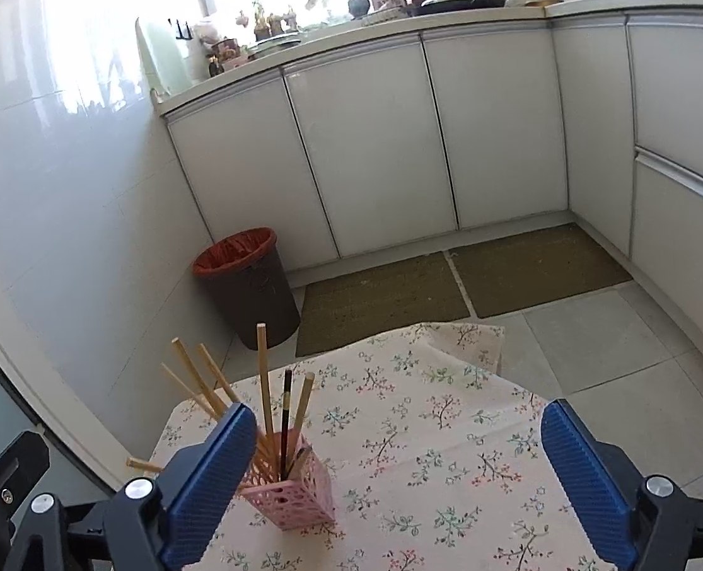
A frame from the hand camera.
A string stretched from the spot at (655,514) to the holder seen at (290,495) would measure 35 centimetres.
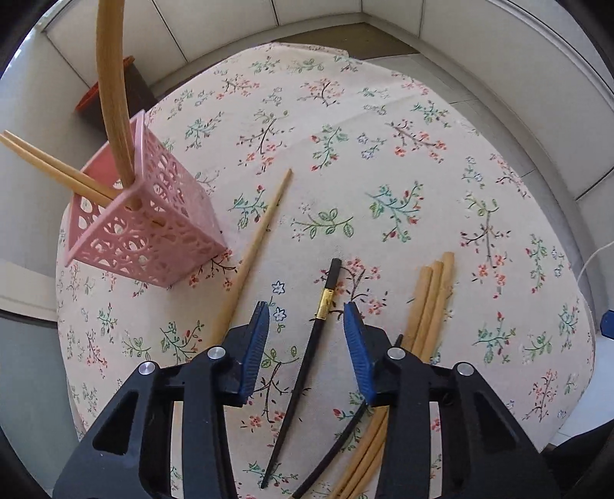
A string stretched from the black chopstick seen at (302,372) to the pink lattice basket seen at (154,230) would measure 13 centimetres.
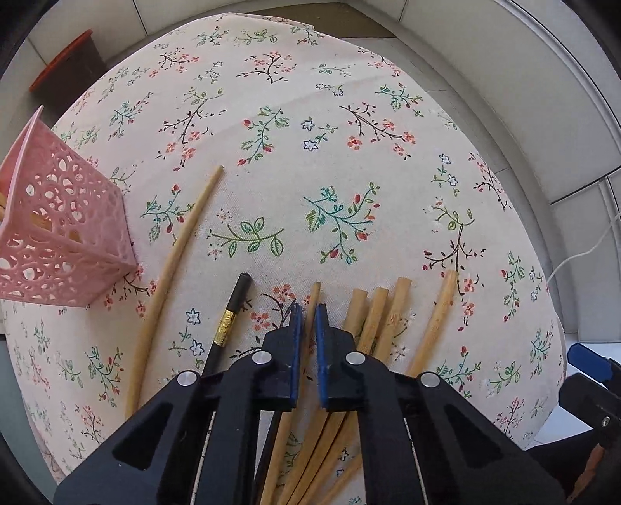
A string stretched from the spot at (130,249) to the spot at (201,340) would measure 7 centimetres.
